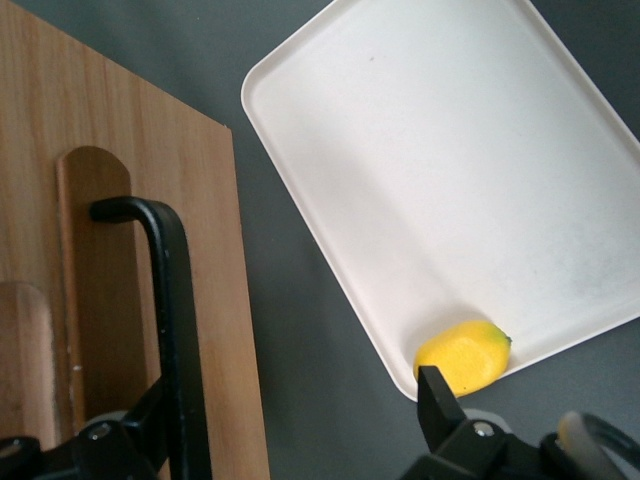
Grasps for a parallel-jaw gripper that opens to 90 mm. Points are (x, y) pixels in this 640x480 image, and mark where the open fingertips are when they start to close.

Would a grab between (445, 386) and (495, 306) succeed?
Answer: Yes

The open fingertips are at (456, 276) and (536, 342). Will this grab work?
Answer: No

